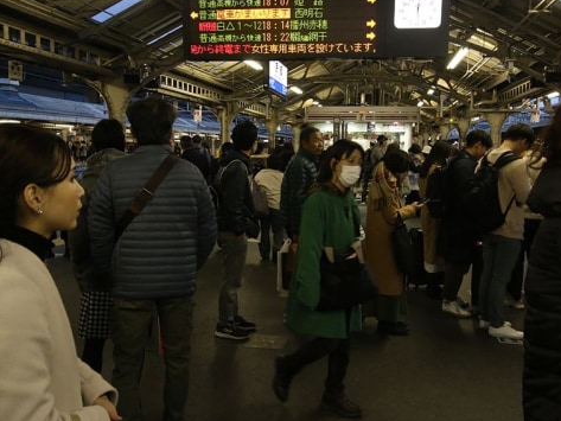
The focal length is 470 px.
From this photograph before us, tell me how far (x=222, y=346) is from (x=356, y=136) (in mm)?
11550

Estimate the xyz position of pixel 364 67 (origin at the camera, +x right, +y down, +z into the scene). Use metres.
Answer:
(2.85, -4.86, 15.85)

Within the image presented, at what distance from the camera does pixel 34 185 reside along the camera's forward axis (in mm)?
1074

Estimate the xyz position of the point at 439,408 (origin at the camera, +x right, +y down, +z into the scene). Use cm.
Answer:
(96, 119, 285)

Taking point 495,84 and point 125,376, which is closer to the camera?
point 125,376

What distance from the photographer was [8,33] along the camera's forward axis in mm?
6495

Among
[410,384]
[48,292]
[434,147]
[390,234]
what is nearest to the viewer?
[48,292]

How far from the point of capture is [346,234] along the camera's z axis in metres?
2.66

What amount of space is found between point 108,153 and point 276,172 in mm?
3261

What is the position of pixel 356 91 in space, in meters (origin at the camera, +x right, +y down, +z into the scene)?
(3.38, -5.28, 20.84)

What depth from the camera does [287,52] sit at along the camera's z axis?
5511 millimetres

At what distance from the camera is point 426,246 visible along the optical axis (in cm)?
476

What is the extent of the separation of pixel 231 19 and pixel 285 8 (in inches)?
25.3

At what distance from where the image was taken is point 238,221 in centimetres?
370

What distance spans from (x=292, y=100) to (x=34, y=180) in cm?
1866

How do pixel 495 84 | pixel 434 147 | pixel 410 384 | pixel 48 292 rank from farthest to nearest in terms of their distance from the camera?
1. pixel 495 84
2. pixel 434 147
3. pixel 410 384
4. pixel 48 292

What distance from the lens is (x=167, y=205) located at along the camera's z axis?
2195 millimetres

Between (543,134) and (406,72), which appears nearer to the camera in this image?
(543,134)

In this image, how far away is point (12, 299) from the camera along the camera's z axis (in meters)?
0.93

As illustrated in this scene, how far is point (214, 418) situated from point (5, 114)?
1504 cm

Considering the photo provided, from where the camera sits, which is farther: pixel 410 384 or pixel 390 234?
pixel 390 234

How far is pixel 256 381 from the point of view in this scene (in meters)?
3.20

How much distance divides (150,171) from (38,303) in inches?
50.8
